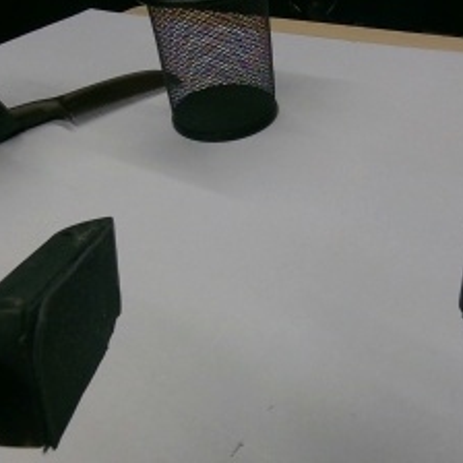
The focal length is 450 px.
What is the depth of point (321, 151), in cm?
30.2
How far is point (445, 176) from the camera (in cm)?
26.8
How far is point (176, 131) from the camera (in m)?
0.343
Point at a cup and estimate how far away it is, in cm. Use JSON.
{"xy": [205, 3], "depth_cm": 26.0}
